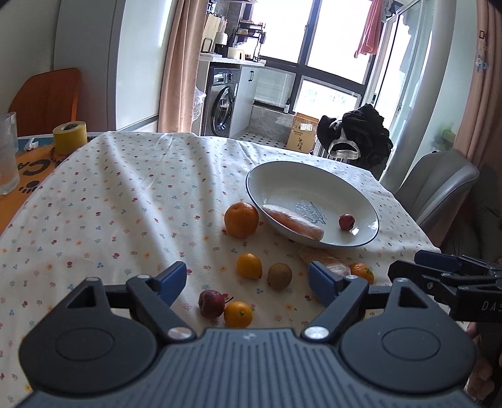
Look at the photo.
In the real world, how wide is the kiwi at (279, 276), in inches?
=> 1.0 inches
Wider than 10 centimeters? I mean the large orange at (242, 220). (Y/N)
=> N
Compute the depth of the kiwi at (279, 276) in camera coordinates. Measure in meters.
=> 0.226 meters
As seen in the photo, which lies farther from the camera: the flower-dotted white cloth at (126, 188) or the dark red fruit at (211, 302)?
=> the flower-dotted white cloth
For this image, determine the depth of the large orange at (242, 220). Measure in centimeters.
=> 26.7 centimeters
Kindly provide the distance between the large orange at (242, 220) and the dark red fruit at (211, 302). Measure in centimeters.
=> 11.0 centimeters
